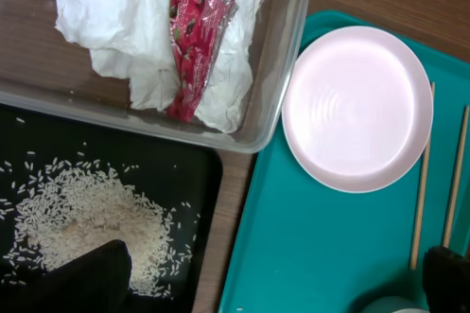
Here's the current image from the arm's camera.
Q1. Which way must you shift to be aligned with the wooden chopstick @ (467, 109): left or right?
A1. right

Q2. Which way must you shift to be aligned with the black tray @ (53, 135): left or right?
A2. left

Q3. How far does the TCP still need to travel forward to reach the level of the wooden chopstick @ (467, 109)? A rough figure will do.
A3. 31 centimeters

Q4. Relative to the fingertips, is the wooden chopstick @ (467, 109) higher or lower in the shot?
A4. higher

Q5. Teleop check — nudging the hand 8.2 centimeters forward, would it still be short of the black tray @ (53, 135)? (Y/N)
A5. Y

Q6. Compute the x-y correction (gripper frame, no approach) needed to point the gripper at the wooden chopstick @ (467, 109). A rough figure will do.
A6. right by 25 centimeters, then down by 6 centimeters

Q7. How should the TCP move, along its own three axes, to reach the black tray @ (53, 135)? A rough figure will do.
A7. left by 22 centimeters, then down by 5 centimeters, then forward by 20 centimeters

